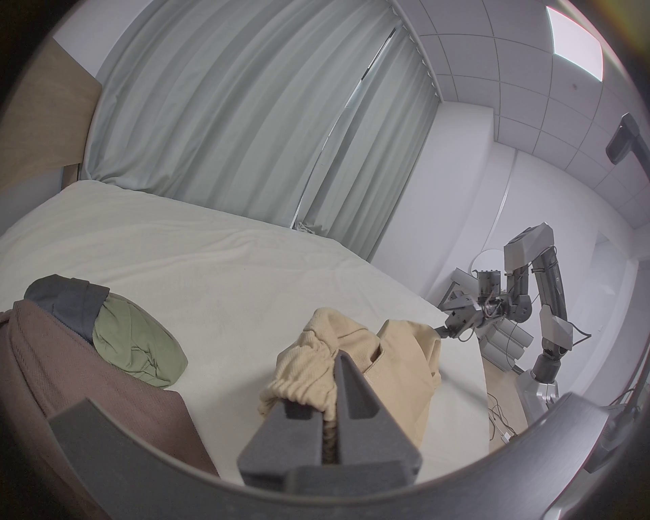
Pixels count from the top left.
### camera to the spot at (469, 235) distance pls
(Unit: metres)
about 2.008m

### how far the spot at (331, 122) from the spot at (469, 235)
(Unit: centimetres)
about 227.8cm

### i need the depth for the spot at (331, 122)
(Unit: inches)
about 43.4in

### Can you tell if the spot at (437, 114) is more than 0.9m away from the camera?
yes

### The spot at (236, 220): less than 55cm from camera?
no

